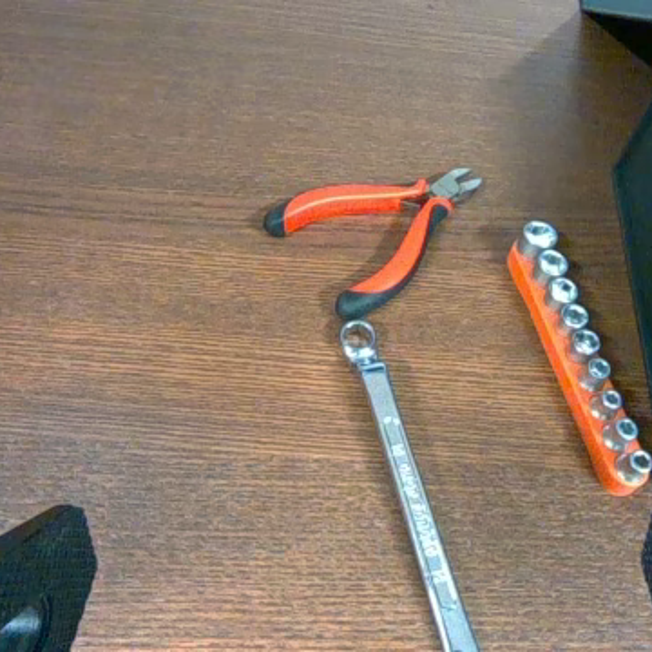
Prompt: Is the orange socket rail on the left or right of the gripper as seen in the photo?
Response: For the orange socket rail, it's right.

Prompt: how far is the pliers off the gripper line vertically in the hand cam
Response: Approximately 0.5 centimetres up.

Prompt: Given the gripper's current pointing direction, how far ahead of the fingertips is the pliers?
Response: Approx. 21.9 centimetres.

